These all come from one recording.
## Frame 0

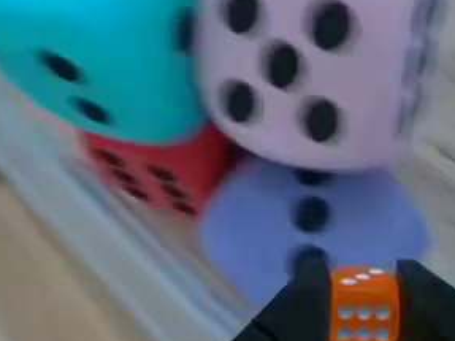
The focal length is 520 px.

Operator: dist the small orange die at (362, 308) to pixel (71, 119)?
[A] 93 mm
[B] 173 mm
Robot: B
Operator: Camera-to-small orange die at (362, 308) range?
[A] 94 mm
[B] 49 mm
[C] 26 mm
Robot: A
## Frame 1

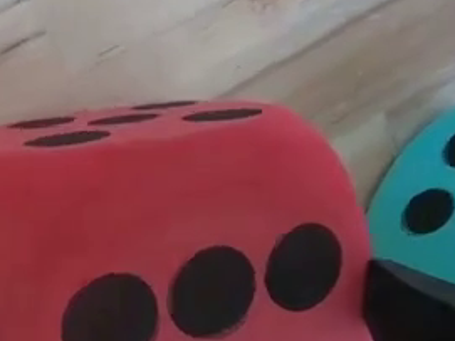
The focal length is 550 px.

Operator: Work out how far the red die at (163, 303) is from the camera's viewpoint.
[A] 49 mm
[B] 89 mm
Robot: B
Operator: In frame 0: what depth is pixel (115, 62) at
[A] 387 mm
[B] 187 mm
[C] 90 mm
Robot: B
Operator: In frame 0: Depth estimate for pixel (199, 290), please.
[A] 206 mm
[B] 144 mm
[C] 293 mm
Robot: C
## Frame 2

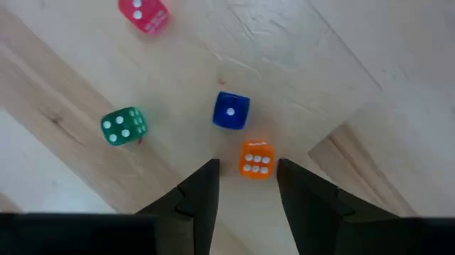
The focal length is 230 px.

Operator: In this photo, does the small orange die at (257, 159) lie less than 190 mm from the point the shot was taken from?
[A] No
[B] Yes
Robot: B
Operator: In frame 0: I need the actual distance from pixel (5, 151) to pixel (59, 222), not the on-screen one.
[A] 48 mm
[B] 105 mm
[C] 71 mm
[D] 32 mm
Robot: C
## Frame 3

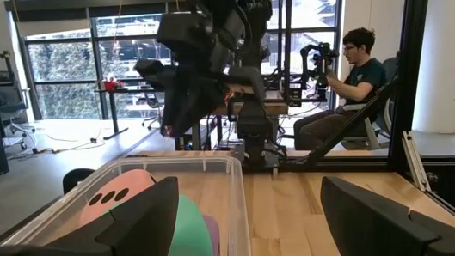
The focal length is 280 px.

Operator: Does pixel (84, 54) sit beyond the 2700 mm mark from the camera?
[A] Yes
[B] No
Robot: A
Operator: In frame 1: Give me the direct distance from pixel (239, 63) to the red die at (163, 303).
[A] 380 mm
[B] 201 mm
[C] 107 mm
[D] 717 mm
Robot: C
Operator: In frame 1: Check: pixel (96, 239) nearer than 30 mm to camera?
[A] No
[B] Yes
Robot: A
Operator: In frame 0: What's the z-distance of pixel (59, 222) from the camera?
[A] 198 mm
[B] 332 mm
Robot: B
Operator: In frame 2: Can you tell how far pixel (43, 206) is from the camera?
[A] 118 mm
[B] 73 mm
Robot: A
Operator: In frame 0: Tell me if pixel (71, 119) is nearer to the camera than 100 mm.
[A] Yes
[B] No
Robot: B
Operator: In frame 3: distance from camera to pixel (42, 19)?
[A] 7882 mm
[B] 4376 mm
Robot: B
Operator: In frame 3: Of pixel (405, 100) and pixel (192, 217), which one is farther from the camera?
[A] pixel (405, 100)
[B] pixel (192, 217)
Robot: A
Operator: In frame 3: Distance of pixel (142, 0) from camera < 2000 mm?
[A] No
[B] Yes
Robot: A
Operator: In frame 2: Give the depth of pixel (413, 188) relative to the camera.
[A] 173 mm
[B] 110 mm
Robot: B
